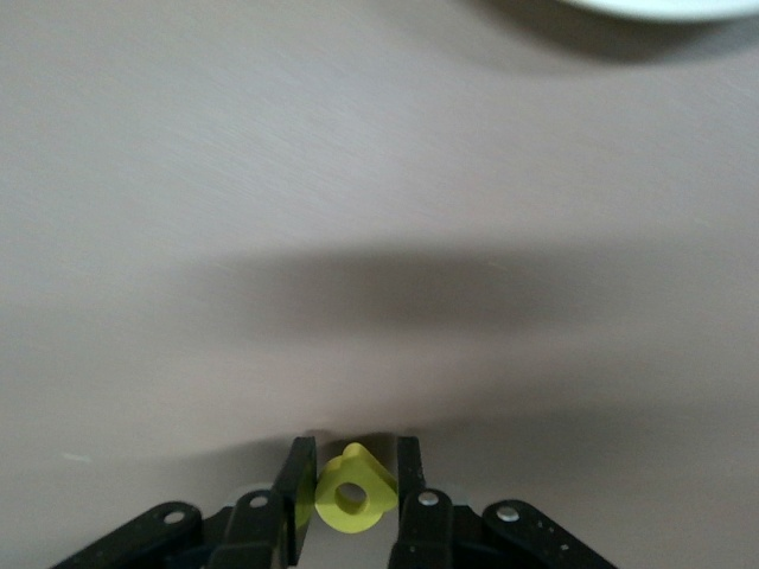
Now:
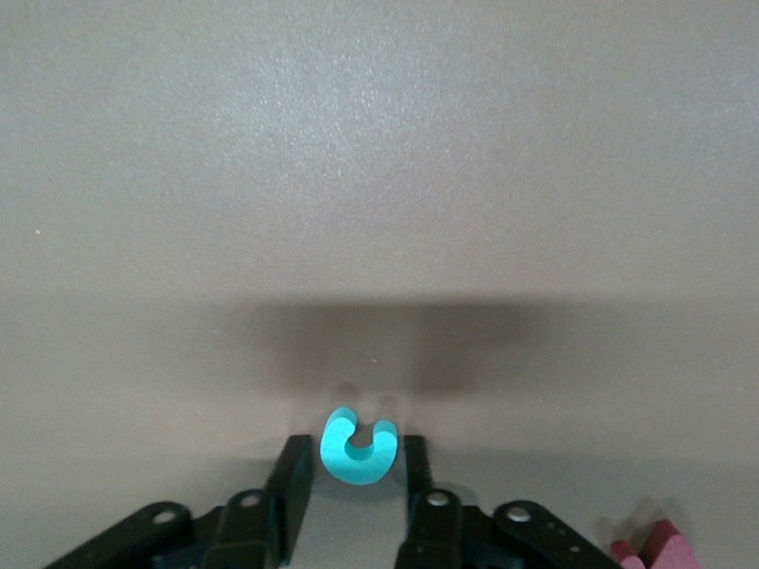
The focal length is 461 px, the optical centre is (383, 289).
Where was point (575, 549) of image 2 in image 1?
on the gripper
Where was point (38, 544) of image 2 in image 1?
out of view
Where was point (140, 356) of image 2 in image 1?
out of view
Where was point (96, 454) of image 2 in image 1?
out of view
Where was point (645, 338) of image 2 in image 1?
out of view
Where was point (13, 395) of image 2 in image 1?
out of view
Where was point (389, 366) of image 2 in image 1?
out of view
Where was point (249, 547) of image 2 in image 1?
on the gripper
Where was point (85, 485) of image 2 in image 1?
out of view
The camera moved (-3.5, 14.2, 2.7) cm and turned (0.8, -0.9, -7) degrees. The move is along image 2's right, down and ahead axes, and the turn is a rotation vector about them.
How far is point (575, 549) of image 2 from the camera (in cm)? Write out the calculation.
In image 1: it moves with the camera, so can't triangulate
Estimated depth ≈ 9.6 cm
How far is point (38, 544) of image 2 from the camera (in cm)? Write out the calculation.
In image 1: out of view, so can't triangulate
Estimated depth ≈ 16.1 cm
